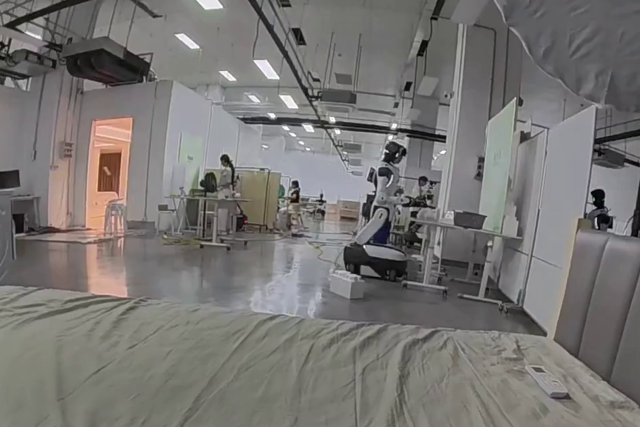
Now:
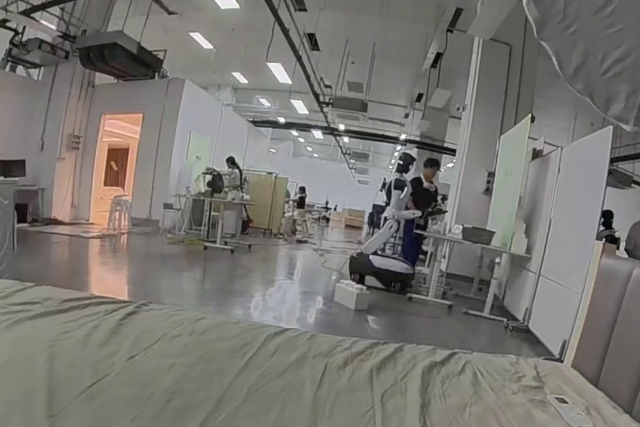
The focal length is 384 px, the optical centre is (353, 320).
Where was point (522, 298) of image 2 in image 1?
[516, 280]
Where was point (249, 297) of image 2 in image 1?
[248, 292]
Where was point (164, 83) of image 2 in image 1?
[153, 86]
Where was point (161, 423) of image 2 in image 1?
[160, 399]
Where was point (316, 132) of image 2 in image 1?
[307, 126]
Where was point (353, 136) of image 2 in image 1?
[344, 128]
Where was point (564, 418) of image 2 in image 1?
[540, 385]
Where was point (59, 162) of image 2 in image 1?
[53, 171]
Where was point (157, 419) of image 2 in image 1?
[156, 397]
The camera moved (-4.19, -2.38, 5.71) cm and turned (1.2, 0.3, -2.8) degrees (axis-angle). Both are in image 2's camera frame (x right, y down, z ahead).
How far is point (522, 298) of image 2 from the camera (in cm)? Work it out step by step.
Match in image 1: (516, 280)
Lens distortion: too large to triangulate
Estimated depth ≈ 357.7 cm
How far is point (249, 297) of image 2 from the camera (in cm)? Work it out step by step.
Match in image 1: (248, 292)
Lens distortion: small
Corrected for the turn = (248, 292) rotated by (-1.2, -0.3, 2.8) degrees = (247, 295)
Shift in x = 247 - 249 = -2 px, too small to triangulate
Estimated depth ≈ 325.5 cm
